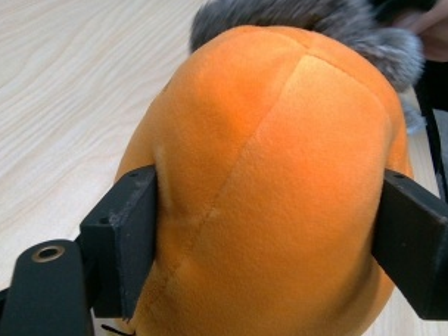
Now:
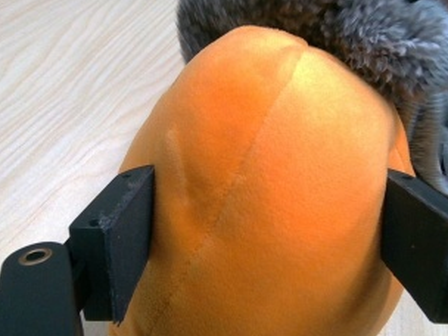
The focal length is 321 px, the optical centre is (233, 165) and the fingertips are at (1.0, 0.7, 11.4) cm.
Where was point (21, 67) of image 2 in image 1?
[39, 60]
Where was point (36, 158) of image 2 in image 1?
[52, 141]
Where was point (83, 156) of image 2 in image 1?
[96, 140]
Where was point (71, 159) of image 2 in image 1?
[85, 142]
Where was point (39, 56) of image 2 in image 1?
[56, 52]
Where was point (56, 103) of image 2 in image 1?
[71, 93]
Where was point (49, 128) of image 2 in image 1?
[65, 115]
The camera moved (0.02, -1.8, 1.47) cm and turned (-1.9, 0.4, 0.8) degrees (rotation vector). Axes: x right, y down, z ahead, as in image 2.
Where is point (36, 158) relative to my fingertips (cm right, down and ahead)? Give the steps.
Match in image 1: (52, 141)
Lens distortion: small
With the camera's turn undone = (52, 141) rotated by (1.9, -0.4, -0.8) degrees = (48, 133)
Shift in y = 133 − 158 = -25 px
Pixels from centre = 133 − 165 = -32 px
Depth = (focal length × move down − pixels from centre × move ahead) / shift = (321 × (-1.8) − (-32) × 1.47) / (-25) = (-577.8 − (-47.04)) / (-25) = -530.76 / (-25) = 21.2 cm
Right of the camera = (x − centre x) × depth / focal length = (36 − 233) × 21.2 / 321 = -13.0 cm
Down from the camera = (y − centre y) × depth / focal length = (158 − 165) × 21.2 / 321 = -0.5 cm
From the fingertips = (right, down, depth) − fingertips = (-13.0, -0.5, 21.2) − (1.0, 0.7, 11.4) = (-14.0, -1.2, 9.8) cm
If I closed now, would that point be between the fingertips? no
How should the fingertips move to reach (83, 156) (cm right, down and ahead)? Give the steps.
Match in image 1: (96, 140)
Lens distortion: small
With the camera's turn undone = (96, 140) rotated by (1.9, -0.4, -0.8) degrees = (93, 131)
Shift in y = 131 − 156 = -25 px
Pixels from centre = 131 − 165 = -34 px
Depth = (focal length × move down − pixels from centre × move ahead) / shift = (321 × (-1.8) − (-34) × 1.47) / (-25) = (-577.8 − (-49.98)) / (-25) = -527.82 / (-25) = 21.1 cm
Right of the camera = (x − centre x) × depth / focal length = (83 − 233) × 21.1 / 321 = -9.9 cm
Down from the camera = (y − centre y) × depth / focal length = (156 − 165) × 21.1 / 321 = -0.6 cm
From the fingertips = (right, down, depth) − fingertips = (-9.9, -0.6, 21.1) − (1.0, 0.7, 11.4) = (-10.9, -1.3, 9.7) cm
If I closed now, would that point be between the fingertips? no
